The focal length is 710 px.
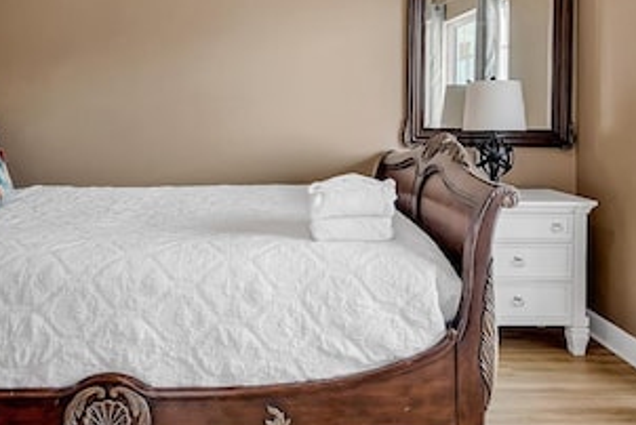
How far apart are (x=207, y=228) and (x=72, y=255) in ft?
1.58

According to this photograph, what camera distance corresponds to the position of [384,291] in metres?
2.04

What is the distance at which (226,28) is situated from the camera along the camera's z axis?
12.1ft

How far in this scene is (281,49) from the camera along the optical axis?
3745 mm

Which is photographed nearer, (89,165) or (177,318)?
(177,318)

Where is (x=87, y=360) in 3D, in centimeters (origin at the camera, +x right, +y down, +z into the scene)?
(-64, 40, 198)

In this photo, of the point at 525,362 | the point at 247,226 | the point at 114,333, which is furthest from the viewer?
the point at 525,362

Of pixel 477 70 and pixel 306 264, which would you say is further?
pixel 477 70

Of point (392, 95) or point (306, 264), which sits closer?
point (306, 264)

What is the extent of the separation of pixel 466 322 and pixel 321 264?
443mm

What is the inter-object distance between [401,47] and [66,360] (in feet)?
8.28

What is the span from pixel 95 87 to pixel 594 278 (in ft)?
9.12

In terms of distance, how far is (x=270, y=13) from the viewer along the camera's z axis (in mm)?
3710

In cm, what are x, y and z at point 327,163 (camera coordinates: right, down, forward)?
(5, -28, 385)

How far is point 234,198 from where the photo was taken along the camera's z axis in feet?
10.0

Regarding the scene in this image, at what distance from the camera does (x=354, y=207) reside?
7.10 ft

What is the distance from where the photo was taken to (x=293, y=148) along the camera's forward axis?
3.82 m

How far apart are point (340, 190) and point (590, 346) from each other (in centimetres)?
202

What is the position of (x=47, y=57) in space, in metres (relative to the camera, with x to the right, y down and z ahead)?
(-1.45, -0.83, 3.64)

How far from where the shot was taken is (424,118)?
12.6 feet

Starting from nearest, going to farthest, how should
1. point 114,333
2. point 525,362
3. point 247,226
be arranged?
point 114,333 → point 247,226 → point 525,362

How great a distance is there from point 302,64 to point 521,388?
191 centimetres

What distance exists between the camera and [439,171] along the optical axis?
2.55m
